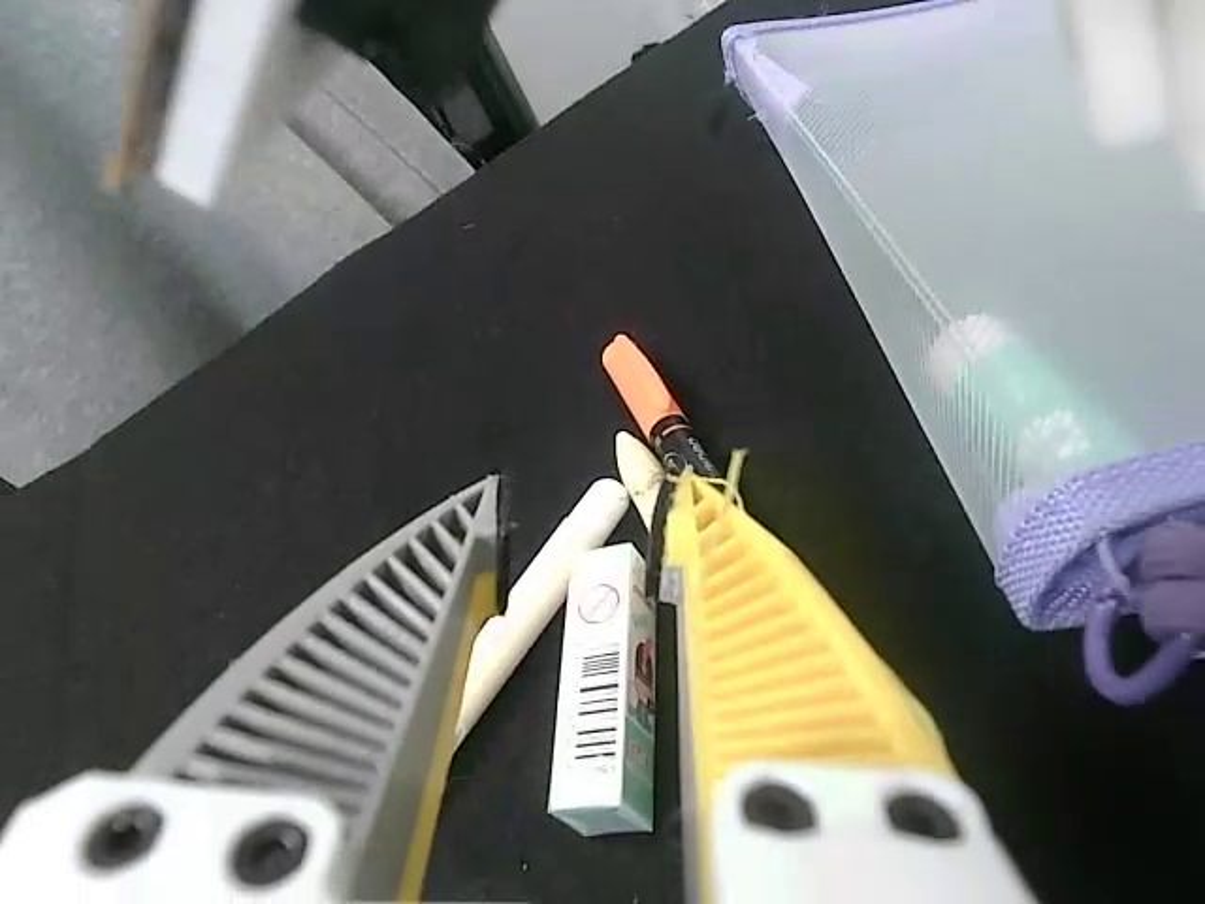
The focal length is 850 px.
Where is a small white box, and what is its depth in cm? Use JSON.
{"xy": [599, 790], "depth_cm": 16.8}
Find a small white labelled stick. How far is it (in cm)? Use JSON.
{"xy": [530, 611], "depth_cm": 20.7}
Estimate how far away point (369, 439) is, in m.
0.316
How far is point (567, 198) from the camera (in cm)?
36.0
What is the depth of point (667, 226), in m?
0.315
